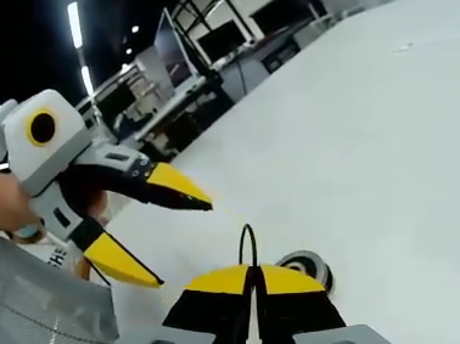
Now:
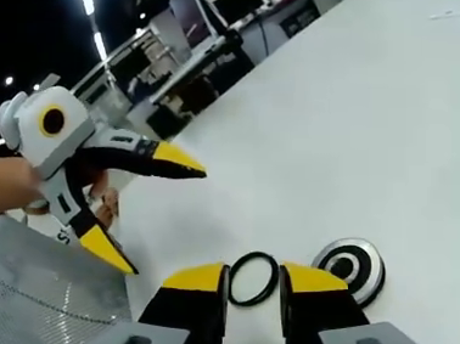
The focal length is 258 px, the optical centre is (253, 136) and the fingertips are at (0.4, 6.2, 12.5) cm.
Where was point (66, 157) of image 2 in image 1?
[58, 171]
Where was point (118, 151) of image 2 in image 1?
[112, 171]
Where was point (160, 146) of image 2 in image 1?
[157, 168]
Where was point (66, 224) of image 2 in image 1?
[65, 239]
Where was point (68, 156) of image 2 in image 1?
[61, 170]
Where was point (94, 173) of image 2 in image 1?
[88, 192]
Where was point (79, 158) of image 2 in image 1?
[72, 174]
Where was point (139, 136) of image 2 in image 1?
[136, 155]
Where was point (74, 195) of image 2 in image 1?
[73, 206]
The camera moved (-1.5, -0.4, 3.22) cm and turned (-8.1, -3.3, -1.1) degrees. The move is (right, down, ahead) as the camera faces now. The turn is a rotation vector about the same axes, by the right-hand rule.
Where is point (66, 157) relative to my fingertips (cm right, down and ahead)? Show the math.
Match in image 1: (58, 171)
Lens distortion: too large to triangulate
Estimated depth ≈ 19.0 cm
Right of the camera ≈ -17.1 cm
Down from the camera ≈ 1.9 cm
From the fingertips = (right, down, depth) - fingertips = (-17.1, 1.9, 19.0) - (0.4, 6.2, 12.5) = (-17.5, -4.3, 6.5) cm
Would the fingertips close on that exact spot? no
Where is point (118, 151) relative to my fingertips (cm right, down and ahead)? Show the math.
Match in image 1: (112, 171)
Lens distortion: too large to triangulate
Estimated depth ≈ 20.5 cm
Right of the camera ≈ -11.9 cm
Down from the camera ≈ 1.3 cm
From the fingertips = (right, down, depth) - fingertips = (-11.9, 1.3, 20.5) - (0.4, 6.2, 12.5) = (-12.3, -4.9, 8.0) cm
Would the fingertips close on that exact spot? no
